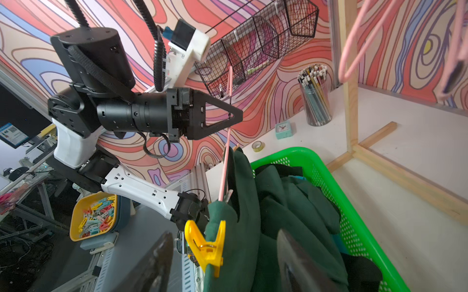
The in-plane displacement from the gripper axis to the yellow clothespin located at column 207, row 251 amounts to 1.9 cm left and 2.7 cm down.
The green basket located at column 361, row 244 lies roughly 30.7 cm from the fingertips.
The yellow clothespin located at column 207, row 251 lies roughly 3.5 cm from the fingertips.
